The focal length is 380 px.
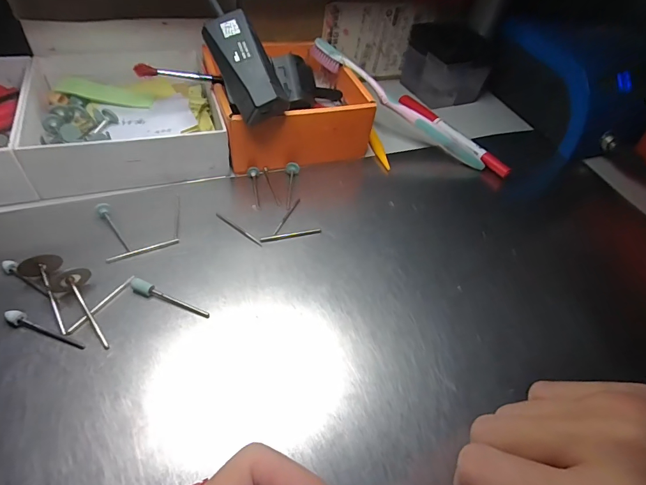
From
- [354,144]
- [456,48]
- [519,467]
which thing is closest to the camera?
[519,467]

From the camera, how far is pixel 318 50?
1.099 feet

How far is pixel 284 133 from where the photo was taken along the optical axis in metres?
0.291

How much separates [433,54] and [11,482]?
1.465ft

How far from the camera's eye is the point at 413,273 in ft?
1.300

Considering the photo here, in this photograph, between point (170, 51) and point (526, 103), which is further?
point (526, 103)

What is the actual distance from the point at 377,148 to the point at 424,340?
19.9 cm

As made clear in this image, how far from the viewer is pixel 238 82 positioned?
0.245 metres

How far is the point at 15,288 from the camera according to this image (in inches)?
8.40

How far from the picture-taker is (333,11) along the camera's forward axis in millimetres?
365

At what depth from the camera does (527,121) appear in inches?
16.29

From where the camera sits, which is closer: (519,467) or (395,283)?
(519,467)

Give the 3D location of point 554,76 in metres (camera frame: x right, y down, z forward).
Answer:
(0.226, -0.162, 0.372)

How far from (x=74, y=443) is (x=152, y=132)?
8.48 inches

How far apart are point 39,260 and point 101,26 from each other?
23.2cm

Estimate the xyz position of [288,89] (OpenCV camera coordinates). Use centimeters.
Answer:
(-2.6, -11.5, 28.6)

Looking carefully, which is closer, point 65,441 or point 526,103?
point 65,441

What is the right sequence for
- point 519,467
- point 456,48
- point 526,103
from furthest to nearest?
point 526,103 → point 456,48 → point 519,467

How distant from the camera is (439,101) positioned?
1.369 feet

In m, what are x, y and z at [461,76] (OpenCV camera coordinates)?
(0.145, -0.175, 0.400)

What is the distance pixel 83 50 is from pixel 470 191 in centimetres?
36.6

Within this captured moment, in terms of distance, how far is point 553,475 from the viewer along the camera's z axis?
11.9 centimetres

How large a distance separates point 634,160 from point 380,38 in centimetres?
27.9
